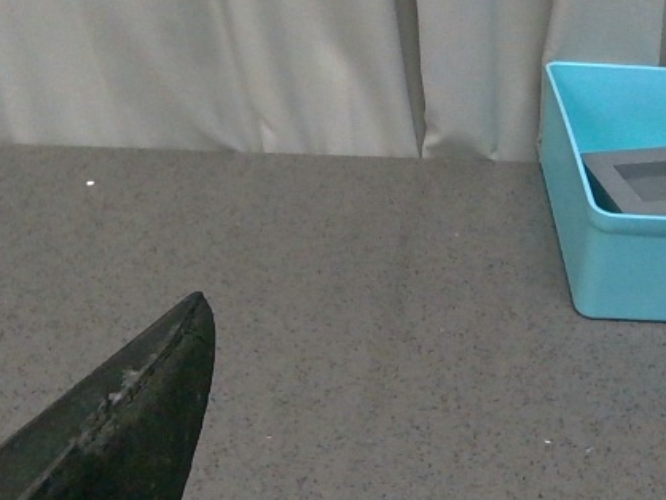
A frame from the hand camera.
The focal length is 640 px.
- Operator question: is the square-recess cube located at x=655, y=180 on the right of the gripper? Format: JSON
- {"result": true}
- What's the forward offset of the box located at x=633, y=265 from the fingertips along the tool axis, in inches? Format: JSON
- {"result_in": 10.4}
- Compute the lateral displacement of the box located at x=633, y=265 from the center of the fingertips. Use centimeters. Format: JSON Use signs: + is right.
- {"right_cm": 13.8}
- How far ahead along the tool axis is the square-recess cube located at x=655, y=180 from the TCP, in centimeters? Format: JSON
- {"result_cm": 34.3}
